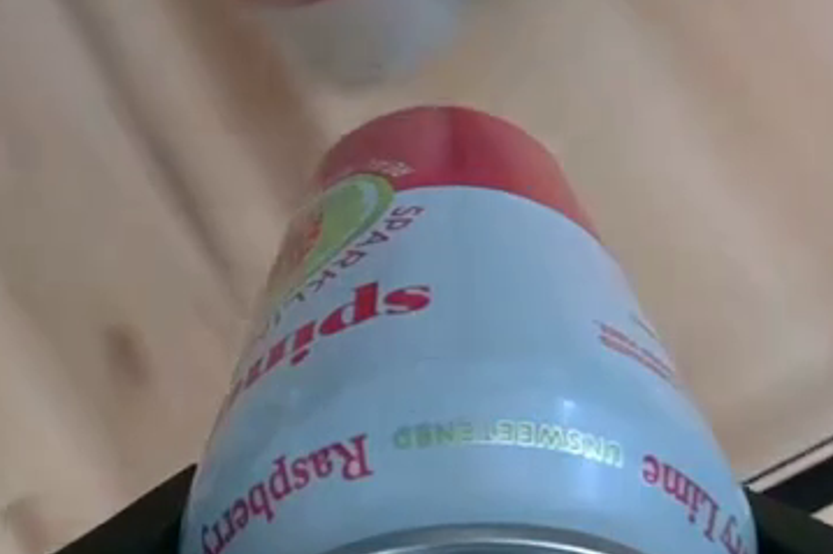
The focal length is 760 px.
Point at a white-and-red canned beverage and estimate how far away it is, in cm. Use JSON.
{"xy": [467, 529], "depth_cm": 6.4}
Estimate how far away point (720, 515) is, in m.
0.07
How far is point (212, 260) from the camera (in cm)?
39.1
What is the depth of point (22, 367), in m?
0.41
